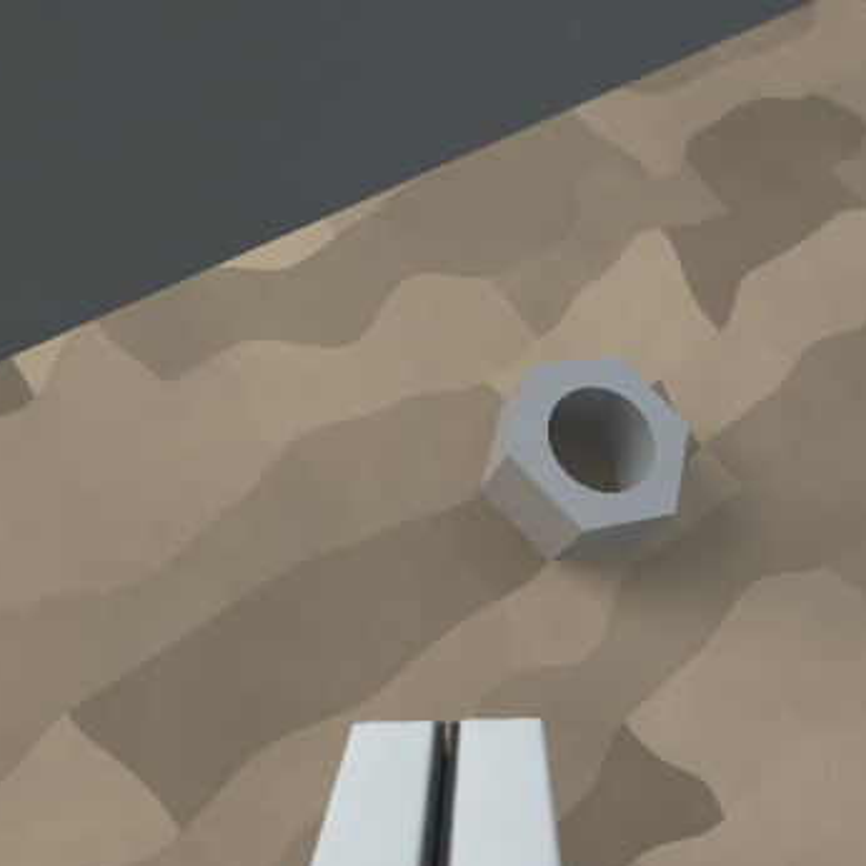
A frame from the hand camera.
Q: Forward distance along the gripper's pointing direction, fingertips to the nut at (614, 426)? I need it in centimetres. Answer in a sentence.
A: Ignoring sideways offset, the nut at (614, 426) is ahead of the fingertips along the approach axis by 9.4 centimetres.
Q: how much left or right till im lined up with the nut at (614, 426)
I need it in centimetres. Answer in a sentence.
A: Laterally, the nut at (614, 426) lies away from the gripper tips by 2.5 centimetres to the right.
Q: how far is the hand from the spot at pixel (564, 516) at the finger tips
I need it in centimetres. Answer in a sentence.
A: Distance from the claw tips to the spot at pixel (564, 516) is estimated at 7.0 centimetres.
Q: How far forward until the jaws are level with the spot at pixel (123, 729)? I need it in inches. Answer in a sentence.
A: The approach depth from the fingertips to the spot at pixel (123, 729) is about 1.4 inches.
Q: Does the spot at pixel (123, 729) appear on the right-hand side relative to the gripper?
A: no
